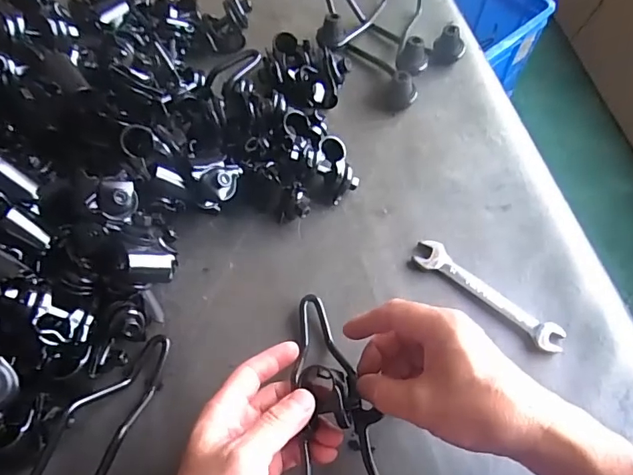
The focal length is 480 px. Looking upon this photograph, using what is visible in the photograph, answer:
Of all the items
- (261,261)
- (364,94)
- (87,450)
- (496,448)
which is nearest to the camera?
(496,448)

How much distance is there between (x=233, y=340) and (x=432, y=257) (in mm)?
190

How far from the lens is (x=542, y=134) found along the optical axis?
1517 millimetres

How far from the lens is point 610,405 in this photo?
36.3cm

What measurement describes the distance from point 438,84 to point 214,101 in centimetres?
24.9

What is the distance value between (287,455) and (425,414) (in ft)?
0.379

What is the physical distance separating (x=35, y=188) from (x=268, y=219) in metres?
0.189

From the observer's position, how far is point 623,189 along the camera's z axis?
137.3 centimetres

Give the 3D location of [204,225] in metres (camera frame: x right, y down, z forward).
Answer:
(-0.106, -0.009, 0.461)

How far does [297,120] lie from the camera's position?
0.476 meters

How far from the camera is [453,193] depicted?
1.565ft

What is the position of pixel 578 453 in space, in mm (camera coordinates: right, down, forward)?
(140, 115, 240)

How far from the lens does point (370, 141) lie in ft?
1.668

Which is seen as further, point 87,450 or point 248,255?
point 248,255

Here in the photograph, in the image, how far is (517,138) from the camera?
51.5cm

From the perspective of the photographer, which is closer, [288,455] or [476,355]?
[476,355]

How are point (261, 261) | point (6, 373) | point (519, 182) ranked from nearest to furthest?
point (6, 373), point (261, 261), point (519, 182)

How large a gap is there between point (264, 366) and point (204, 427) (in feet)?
0.215

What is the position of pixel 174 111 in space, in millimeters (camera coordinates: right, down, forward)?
(-133, -115, 474)

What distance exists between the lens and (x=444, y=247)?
437 mm

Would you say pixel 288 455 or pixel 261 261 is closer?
pixel 288 455

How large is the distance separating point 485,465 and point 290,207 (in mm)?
269

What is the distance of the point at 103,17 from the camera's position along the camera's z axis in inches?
20.24
